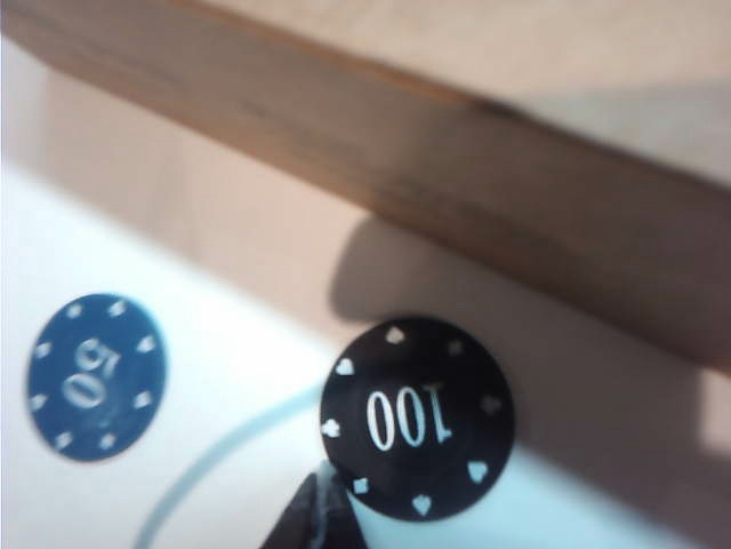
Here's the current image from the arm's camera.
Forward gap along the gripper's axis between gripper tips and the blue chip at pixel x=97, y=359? 1.3 inches
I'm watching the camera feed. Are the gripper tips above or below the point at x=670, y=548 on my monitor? above
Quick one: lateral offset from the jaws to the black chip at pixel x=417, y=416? right 0.7 inches
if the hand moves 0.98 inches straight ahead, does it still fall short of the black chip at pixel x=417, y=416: no
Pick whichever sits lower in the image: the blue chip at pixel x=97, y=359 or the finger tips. the finger tips
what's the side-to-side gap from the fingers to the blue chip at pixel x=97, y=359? left 2.3 inches
